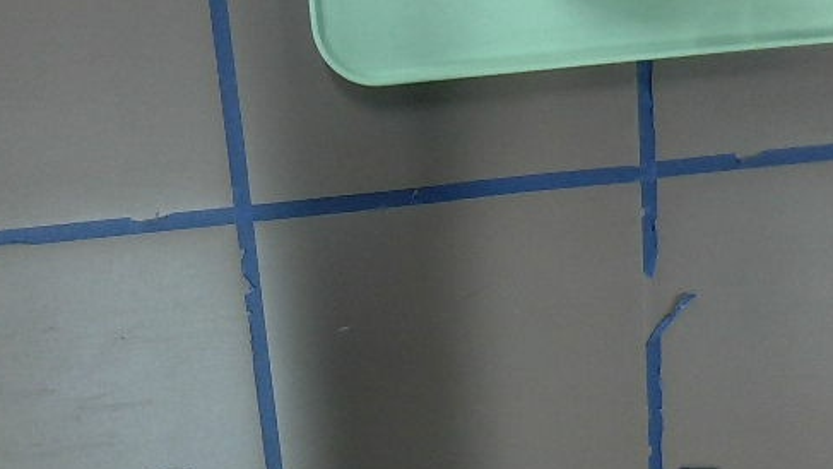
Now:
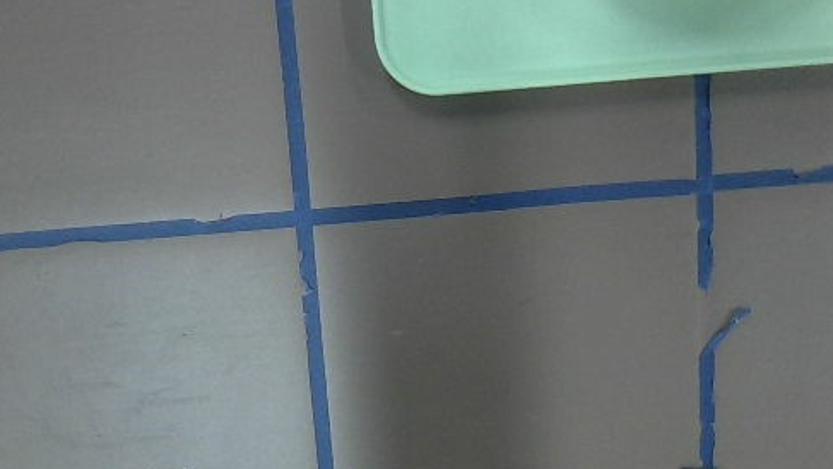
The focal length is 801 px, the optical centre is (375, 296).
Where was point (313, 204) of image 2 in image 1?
[254, 200]
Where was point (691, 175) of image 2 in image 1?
[635, 162]
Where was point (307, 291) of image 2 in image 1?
[249, 290]
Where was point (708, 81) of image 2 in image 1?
[651, 67]
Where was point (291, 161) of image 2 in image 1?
[229, 156]
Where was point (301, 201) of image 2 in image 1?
[241, 197]
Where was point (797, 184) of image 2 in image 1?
[740, 170]
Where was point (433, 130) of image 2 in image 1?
[375, 122]
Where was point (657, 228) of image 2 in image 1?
[603, 217]
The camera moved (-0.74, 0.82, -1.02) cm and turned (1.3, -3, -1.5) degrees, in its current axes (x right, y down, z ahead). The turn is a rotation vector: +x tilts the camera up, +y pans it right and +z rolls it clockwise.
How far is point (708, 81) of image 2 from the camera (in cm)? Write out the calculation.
Match in image 1: (651, 67)
Lens distortion: small
Without the rotation = (651, 67) rotated by (-1.3, 3, 1.5) degrees = (703, 90)
Disparity in y = 90 - 81 = 9 px, too small to triangulate
Depth ≈ 46.1 cm
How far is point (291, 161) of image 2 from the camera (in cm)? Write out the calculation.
Match in image 1: (229, 156)
Lens distortion: small
Without the rotation = (229, 156) rotated by (-1.3, 3, 1.5) degrees = (276, 173)
Disparity in x = 276 - 291 = -15 px
Pixels from centre = 276 - 375 = -99 px
Depth = (focal length · move right - pixels from centre · move ahead) / disparity = (801 · (-0.74) - (-99) · (-1.02)) / (-15) = (-592.74 - 100.98) / (-15) = -693.72 / (-15) = 46.2 cm
